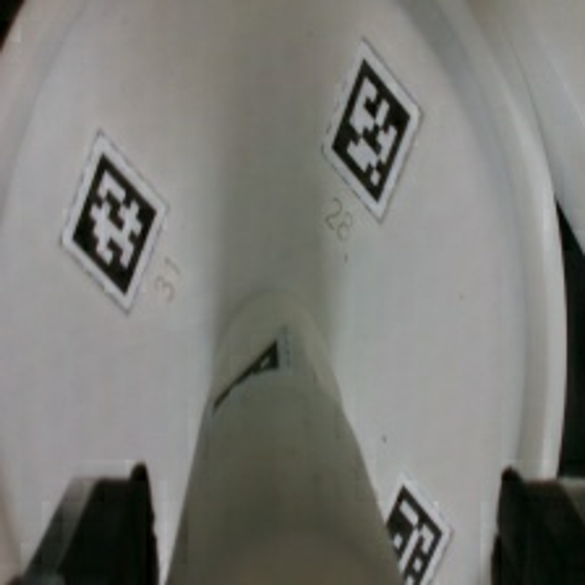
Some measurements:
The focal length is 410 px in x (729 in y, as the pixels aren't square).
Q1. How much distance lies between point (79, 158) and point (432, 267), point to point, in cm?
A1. roughly 12.1 cm

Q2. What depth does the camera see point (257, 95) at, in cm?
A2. roughly 13.7 cm

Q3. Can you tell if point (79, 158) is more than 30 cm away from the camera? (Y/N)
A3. N

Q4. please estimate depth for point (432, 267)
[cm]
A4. roughly 14.8 cm

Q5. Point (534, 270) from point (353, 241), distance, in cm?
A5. roughly 6.3 cm

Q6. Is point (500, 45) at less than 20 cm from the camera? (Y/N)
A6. Y

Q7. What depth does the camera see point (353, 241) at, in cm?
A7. roughly 14.5 cm

